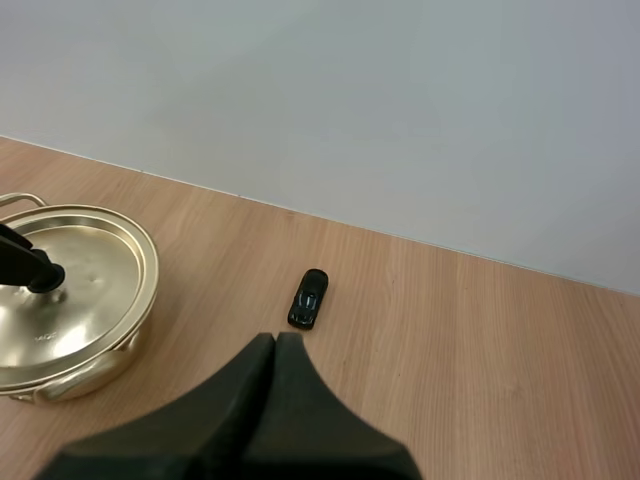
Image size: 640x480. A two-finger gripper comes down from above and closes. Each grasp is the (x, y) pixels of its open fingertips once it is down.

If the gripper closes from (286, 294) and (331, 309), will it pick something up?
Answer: Yes

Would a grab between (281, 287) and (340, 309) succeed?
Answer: Yes

